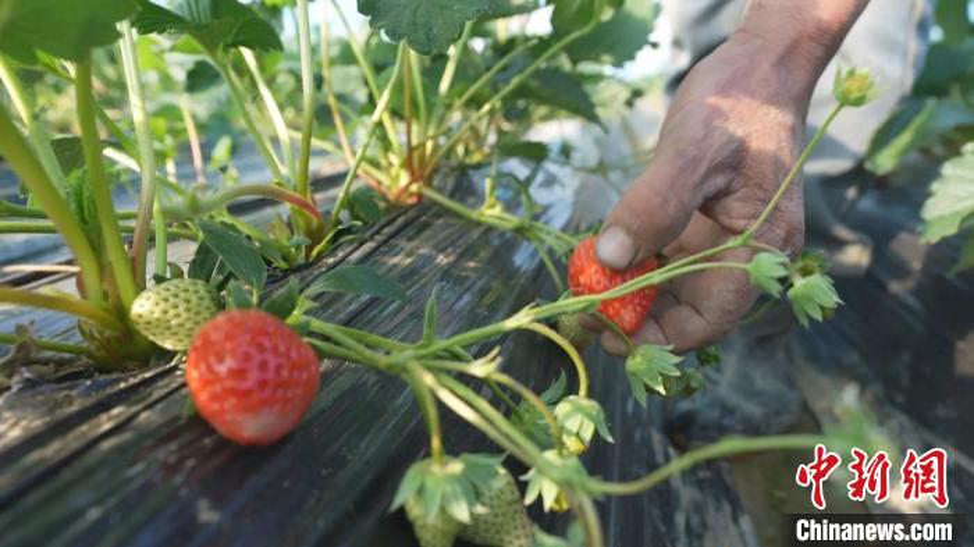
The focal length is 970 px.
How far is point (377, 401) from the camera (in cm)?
28.3
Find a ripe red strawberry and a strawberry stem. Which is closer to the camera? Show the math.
Ripe red strawberry: at (251, 376), depth: about 23.2 cm
Strawberry stem: at (142, 155), depth: about 31.1 cm
Depths: 23.2 < 31.1
Closer to the camera: ripe red strawberry
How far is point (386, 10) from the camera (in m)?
0.326
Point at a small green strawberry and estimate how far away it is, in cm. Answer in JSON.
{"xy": [174, 312], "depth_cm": 27.0}
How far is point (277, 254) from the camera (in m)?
0.368
